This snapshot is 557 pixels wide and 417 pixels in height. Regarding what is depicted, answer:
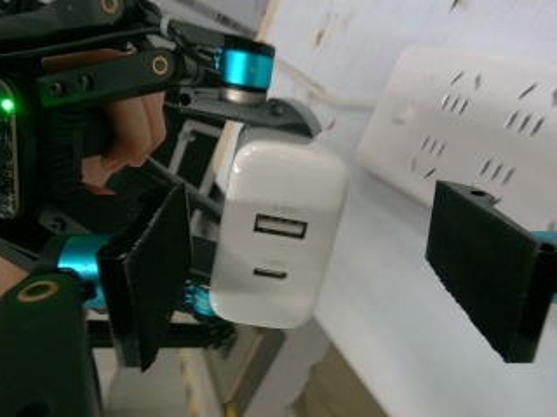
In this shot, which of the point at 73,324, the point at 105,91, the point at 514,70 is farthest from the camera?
the point at 514,70

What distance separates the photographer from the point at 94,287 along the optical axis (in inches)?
2.94

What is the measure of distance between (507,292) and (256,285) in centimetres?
5.6

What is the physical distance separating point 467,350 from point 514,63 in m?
0.151

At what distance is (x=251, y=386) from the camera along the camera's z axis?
152.5 cm

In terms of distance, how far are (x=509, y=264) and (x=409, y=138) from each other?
169mm

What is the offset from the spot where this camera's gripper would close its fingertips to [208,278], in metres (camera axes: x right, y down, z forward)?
(-0.031, 0.015, 0.014)

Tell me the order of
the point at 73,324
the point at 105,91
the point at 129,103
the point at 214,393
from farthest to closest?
the point at 214,393, the point at 129,103, the point at 105,91, the point at 73,324

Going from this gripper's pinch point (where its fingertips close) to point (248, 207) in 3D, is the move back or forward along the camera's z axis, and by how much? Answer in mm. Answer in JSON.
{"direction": "back", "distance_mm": 22}

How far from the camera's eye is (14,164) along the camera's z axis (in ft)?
0.404

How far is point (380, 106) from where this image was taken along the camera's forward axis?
0.851ft

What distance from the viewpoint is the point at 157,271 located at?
0.263ft

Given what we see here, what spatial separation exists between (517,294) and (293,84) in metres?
0.385

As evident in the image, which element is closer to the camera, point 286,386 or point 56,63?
point 56,63

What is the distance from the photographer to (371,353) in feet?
0.859

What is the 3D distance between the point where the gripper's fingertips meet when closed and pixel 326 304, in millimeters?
212

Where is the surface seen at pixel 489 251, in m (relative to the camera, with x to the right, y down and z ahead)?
(0.046, 0.009, 0.082)

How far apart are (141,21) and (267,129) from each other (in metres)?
0.052

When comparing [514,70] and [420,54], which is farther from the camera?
[420,54]

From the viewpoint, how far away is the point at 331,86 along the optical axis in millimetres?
362

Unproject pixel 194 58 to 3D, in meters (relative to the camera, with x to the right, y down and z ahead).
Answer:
(-0.026, -0.046, 0.115)

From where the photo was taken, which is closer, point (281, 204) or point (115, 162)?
point (281, 204)

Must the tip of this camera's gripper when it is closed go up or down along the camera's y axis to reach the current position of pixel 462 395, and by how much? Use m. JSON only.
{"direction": "down", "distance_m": 0.093}

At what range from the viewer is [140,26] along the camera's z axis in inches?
4.54

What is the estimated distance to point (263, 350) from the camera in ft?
4.936

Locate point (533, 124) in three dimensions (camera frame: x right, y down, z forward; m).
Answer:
(0.117, -0.039, 0.174)

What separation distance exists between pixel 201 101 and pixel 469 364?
0.639 feet
